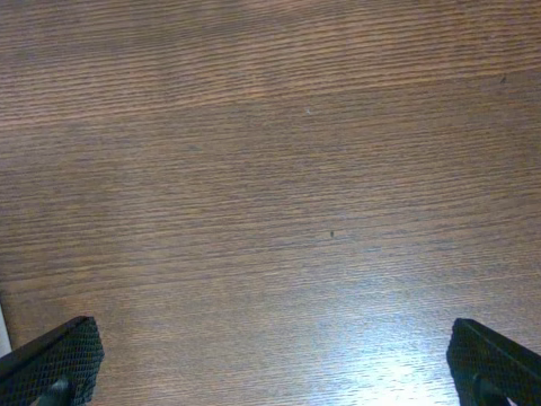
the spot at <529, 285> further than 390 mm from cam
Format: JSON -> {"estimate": false}
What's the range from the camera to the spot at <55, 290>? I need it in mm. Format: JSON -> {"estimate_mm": 225}
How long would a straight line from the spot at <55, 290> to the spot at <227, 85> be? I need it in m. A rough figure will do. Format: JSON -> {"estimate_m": 0.16}
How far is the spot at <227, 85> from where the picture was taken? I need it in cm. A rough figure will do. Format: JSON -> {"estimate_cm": 22}
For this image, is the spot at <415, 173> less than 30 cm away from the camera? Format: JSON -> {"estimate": true}
